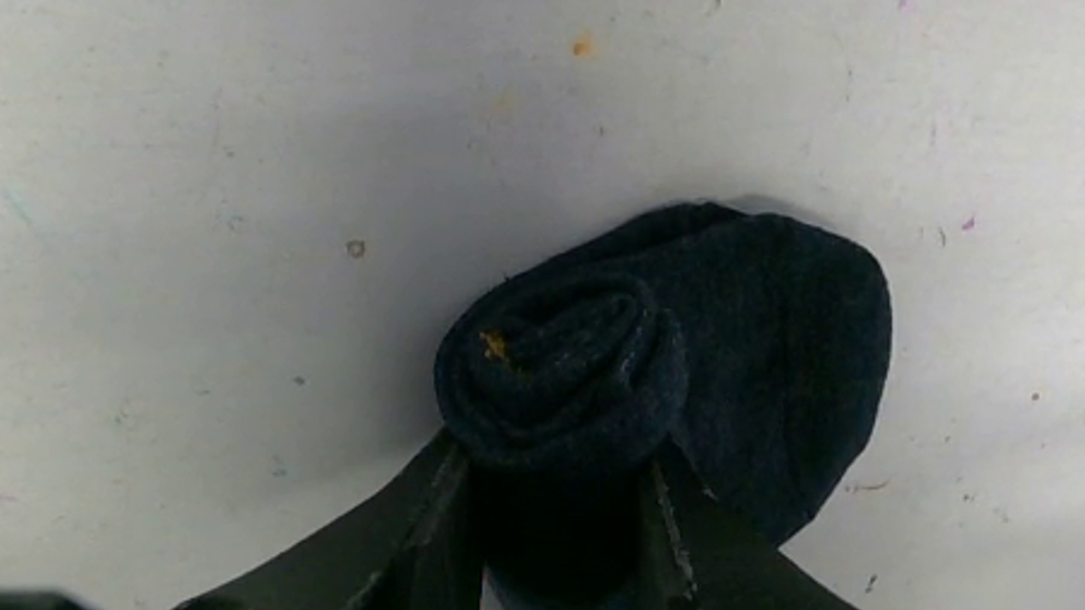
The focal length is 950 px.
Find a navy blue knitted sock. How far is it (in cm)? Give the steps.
Position in the image: (714, 329)
Endpoints: (492, 576), (811, 227)
Apparent size = √((811 − 492)² + (576 − 227)²) = 473 px
Physical size ≈ 7.9 cm
Depth = focal length × physical size / apparent size = 950 × 7.9 / 473 = 15.9 cm
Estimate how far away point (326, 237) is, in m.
0.133
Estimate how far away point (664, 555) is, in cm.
9.1
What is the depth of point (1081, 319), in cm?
22.6
